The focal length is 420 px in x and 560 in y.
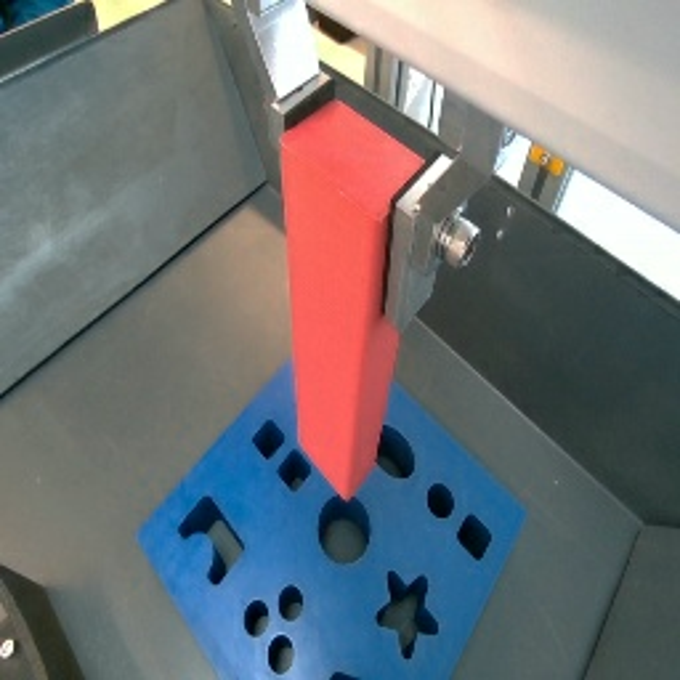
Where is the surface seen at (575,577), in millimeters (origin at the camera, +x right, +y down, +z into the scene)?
(214, 157, 361)

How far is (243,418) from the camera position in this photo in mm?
374

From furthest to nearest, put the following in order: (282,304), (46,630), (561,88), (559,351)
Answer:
1. (282,304)
2. (559,351)
3. (46,630)
4. (561,88)

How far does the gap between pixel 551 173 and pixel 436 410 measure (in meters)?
0.206

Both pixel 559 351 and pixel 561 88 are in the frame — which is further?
pixel 559 351

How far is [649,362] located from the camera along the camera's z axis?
33.6cm

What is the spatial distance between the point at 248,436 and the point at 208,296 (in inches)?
7.35

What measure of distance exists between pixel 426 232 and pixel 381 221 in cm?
1.2

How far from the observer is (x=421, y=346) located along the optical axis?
470mm

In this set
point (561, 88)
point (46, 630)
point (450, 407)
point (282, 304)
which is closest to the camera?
point (561, 88)

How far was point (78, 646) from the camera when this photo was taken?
0.336 meters

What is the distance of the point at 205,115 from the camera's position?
552 millimetres

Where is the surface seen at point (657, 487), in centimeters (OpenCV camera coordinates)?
(28.8, 9.8, 36.4)

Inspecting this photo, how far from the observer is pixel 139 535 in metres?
0.327

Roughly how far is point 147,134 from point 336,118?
18.73 inches

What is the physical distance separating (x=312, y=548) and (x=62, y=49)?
51.3 cm

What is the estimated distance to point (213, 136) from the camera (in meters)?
0.557

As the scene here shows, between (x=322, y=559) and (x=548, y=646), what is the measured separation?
19.6 cm

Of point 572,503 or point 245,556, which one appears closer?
point 245,556

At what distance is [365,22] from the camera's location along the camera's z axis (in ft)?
0.299

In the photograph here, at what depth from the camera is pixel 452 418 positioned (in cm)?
43.0

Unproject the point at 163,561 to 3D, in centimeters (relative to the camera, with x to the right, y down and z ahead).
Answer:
(-13.1, 12.9, 31.8)

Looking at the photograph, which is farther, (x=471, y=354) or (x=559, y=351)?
(x=471, y=354)
